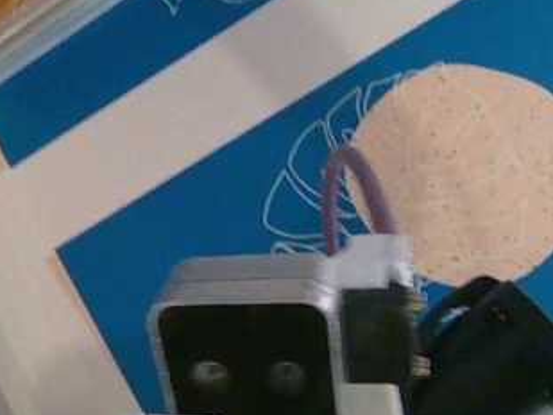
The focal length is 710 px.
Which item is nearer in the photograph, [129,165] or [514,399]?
[514,399]

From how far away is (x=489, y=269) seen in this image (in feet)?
2.508

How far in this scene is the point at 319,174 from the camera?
78.5 centimetres

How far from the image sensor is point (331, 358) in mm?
160

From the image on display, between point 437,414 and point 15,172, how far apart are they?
685mm

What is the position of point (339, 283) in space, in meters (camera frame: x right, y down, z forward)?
(0.014, 0.017, 0.159)

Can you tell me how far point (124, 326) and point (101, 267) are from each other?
0.239 feet

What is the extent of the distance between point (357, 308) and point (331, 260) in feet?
0.050

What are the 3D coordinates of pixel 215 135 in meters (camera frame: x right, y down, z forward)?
(-0.070, -0.080, 0.795)

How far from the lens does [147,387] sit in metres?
0.772

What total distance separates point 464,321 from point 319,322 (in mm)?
108

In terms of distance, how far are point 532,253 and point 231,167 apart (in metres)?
0.328

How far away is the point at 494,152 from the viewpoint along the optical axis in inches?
30.58

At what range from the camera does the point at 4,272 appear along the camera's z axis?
0.794 meters

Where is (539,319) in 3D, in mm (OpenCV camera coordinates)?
(82, 36, 232)

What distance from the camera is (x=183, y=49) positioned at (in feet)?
2.643

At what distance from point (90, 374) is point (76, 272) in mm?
119

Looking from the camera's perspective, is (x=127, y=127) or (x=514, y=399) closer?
(x=514, y=399)

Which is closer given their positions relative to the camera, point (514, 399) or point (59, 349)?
point (514, 399)

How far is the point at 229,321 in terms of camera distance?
0.518ft

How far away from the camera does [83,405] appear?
773 mm
